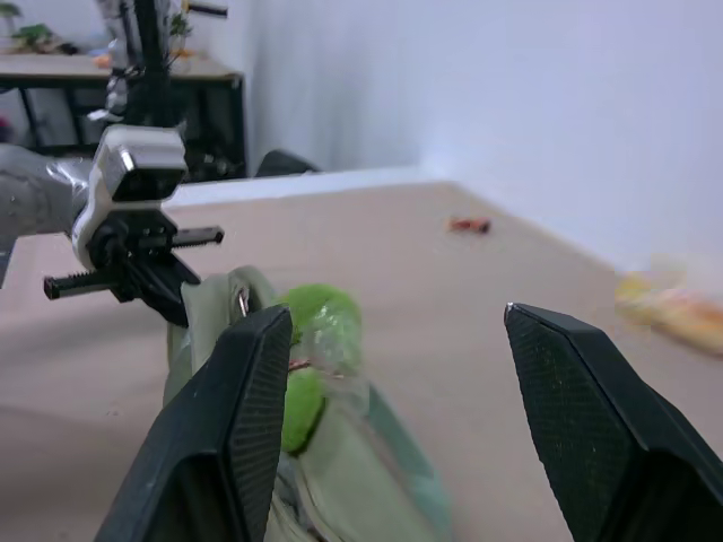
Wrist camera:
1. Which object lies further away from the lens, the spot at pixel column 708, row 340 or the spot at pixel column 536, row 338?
The spot at pixel column 708, row 340, it's more distant.
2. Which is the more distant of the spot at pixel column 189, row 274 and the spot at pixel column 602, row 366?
the spot at pixel column 189, row 274
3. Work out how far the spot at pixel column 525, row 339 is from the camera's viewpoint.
Its depth is about 93 millimetres.
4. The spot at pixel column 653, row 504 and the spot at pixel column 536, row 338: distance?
Close to 33 millimetres.
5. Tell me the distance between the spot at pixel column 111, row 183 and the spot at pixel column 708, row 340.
The distance is about 602 millimetres.
